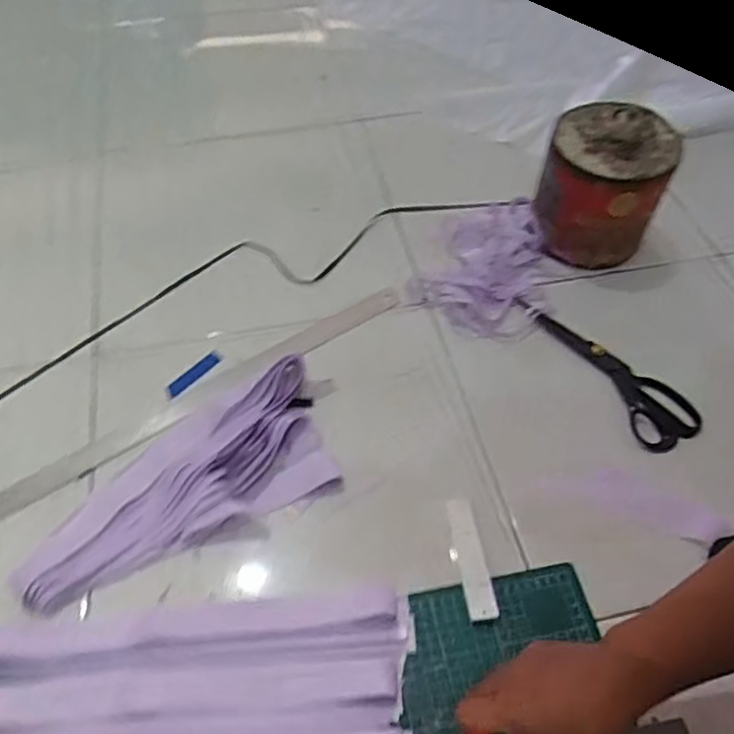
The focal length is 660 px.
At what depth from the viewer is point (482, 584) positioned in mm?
607

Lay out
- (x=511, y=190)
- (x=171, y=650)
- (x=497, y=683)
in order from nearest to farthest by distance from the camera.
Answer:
(x=497, y=683), (x=171, y=650), (x=511, y=190)

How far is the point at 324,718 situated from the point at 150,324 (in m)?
0.486

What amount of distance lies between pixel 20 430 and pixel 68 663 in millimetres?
241

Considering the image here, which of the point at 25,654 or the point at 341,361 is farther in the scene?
the point at 341,361

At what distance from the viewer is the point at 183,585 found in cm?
61.1

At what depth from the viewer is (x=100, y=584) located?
0.598m

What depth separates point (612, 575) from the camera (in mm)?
615

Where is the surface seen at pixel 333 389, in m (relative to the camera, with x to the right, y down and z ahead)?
(-0.036, 0.024, 0.724)

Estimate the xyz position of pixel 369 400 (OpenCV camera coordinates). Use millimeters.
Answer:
(3, 36, 722)

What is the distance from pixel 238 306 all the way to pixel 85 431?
0.251 metres

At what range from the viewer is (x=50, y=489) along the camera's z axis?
67.5 cm

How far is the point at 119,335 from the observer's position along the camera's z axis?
2.527 feet

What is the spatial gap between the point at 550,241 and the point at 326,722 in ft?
1.954

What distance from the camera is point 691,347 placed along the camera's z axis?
2.692 ft

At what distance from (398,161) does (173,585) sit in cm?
66.0

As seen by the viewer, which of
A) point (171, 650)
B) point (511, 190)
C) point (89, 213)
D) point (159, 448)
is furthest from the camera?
point (511, 190)

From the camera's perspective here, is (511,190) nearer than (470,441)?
No

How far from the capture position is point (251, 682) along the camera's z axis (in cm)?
54.8

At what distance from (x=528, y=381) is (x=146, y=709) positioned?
19.53 inches

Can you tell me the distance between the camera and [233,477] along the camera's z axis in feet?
2.125

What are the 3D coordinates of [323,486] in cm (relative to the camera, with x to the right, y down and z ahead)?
(-4.4, 11.9, 65.9)

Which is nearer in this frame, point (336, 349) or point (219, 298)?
point (336, 349)
